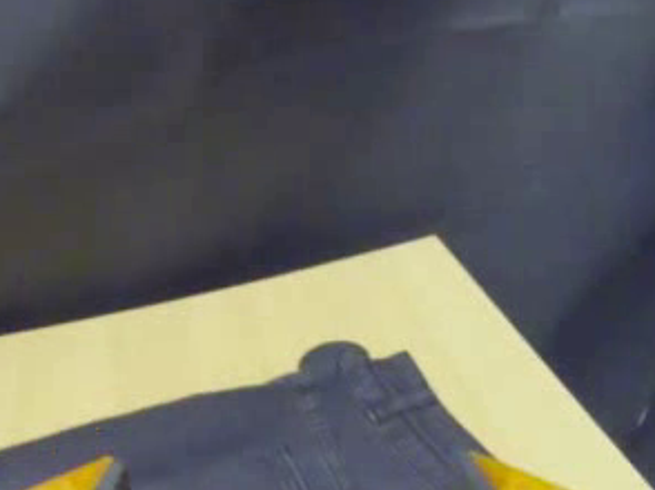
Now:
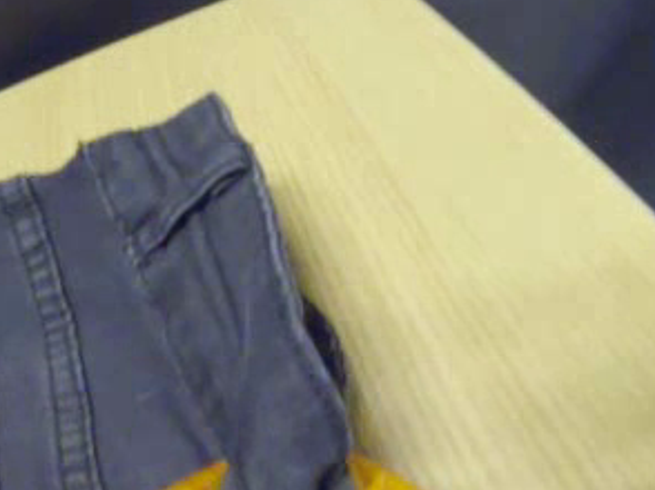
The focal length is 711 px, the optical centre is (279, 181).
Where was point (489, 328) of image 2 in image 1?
[503, 452]
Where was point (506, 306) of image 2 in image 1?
[511, 443]
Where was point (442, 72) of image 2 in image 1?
[483, 325]
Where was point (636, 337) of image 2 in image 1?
[564, 458]
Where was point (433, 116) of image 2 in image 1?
[478, 351]
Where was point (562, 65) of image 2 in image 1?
[545, 304]
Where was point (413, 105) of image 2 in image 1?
[467, 344]
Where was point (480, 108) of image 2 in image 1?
[502, 349]
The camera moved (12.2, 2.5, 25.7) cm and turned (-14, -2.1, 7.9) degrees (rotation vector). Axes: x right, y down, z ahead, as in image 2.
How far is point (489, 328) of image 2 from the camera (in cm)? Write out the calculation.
Same point in image 1: (503, 452)
Lens distortion: too large to triangulate
Depth by eye ≈ 18.7 cm
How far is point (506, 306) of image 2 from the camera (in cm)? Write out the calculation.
Same point in image 1: (511, 443)
Lens distortion: too large to triangulate
Depth by eye ≈ 19.1 cm
